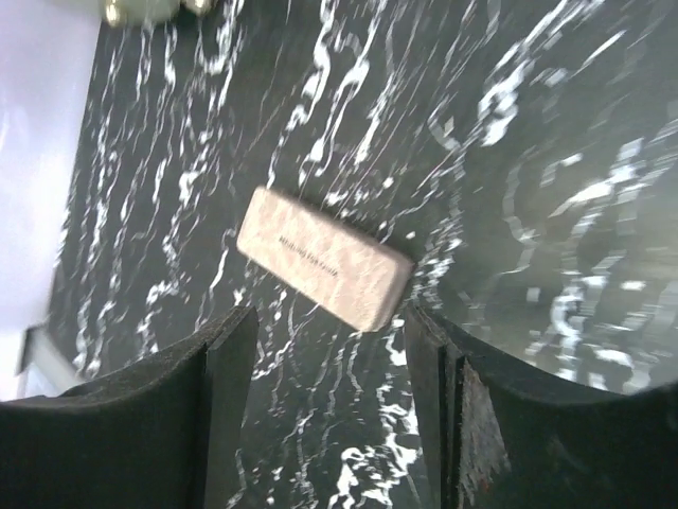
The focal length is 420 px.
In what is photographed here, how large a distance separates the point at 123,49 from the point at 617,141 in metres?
0.581

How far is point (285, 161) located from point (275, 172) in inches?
0.61

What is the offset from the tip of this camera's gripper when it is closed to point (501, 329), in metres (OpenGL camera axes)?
(0.129, -0.036, -0.161)

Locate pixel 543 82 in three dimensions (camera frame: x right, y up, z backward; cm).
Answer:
(14.3, 12.4, -29.0)

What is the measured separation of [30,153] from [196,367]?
0.674 metres

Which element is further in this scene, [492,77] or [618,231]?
[492,77]

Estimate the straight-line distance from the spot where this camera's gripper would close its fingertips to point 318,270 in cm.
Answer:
20.3

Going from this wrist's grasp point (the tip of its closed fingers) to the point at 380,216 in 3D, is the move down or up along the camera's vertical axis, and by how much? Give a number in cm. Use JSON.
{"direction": "up", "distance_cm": 5.2}

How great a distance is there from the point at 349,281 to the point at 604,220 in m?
0.185

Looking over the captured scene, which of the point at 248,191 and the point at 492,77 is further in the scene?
the point at 248,191

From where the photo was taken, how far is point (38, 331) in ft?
2.310

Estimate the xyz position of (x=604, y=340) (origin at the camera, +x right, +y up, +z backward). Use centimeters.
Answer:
(17.7, -5.5, -27.6)

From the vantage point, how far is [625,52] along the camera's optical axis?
26.5 centimetres

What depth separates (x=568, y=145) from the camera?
0.283 metres

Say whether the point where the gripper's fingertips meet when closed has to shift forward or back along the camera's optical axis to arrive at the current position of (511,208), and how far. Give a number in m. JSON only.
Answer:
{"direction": "forward", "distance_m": 0.154}

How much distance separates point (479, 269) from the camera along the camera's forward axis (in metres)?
0.317

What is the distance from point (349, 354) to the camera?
38.0cm

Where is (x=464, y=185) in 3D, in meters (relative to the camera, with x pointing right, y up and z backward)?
(0.096, 0.057, -0.321)

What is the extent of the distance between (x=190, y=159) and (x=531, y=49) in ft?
1.203

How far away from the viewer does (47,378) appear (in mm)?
693

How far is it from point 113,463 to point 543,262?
0.294 metres

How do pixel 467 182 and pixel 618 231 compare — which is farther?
pixel 467 182

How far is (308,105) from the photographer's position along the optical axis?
395mm

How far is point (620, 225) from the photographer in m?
0.269

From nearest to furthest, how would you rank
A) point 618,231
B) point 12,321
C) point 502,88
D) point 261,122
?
point 618,231
point 502,88
point 261,122
point 12,321

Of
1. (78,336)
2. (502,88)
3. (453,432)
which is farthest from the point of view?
(78,336)

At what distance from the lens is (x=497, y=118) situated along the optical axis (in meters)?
0.307
